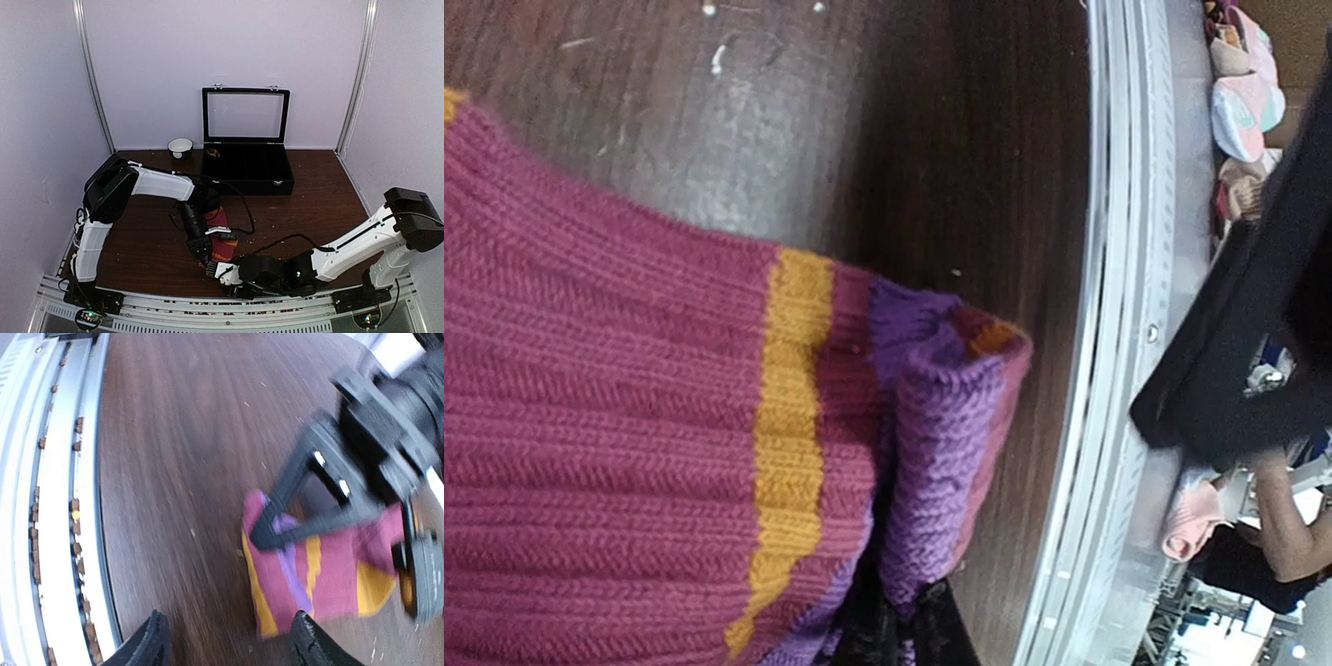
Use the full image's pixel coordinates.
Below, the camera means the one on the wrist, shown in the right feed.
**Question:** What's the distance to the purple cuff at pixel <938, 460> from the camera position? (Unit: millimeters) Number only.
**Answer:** 71

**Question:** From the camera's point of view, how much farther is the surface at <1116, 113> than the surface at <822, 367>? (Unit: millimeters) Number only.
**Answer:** 94

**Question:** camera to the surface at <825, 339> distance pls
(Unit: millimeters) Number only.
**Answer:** 77

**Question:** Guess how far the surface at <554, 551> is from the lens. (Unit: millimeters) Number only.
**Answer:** 44

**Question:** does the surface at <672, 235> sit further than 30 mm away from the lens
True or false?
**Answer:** true

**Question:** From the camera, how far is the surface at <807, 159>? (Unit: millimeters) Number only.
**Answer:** 72

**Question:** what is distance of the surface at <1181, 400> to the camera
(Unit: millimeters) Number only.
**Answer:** 70

